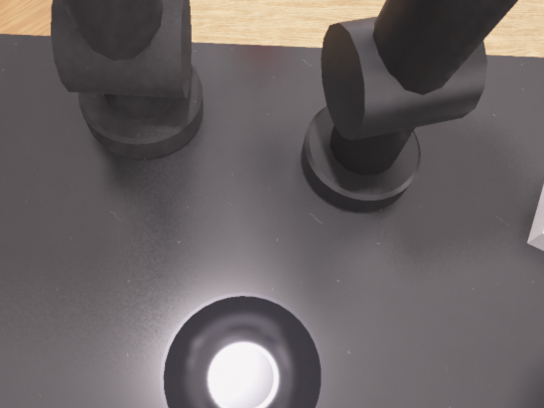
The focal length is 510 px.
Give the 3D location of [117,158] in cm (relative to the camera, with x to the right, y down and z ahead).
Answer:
(-15.5, -4.6, 51.4)

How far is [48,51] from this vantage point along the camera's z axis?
0.561 metres

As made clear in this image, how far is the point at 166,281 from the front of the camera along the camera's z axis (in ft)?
1.525

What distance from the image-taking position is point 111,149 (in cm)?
50.8

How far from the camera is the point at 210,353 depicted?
1.435ft

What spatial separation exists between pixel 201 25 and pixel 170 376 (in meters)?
1.359

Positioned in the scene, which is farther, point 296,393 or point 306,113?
point 306,113

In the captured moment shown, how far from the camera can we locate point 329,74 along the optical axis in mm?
417

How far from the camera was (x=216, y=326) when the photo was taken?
0.439m

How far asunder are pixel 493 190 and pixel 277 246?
23.9 centimetres

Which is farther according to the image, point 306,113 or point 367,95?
point 306,113

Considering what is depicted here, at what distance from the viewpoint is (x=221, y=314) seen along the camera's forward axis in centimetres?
43.7

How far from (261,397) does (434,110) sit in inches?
10.65

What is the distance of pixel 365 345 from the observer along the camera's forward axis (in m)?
0.455

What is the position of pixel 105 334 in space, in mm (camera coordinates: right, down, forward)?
(-144, 113, 441)

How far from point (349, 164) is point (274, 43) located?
1.181 meters

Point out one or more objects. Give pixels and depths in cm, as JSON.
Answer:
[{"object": "bowl", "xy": [242, 376], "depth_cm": 43.2}]
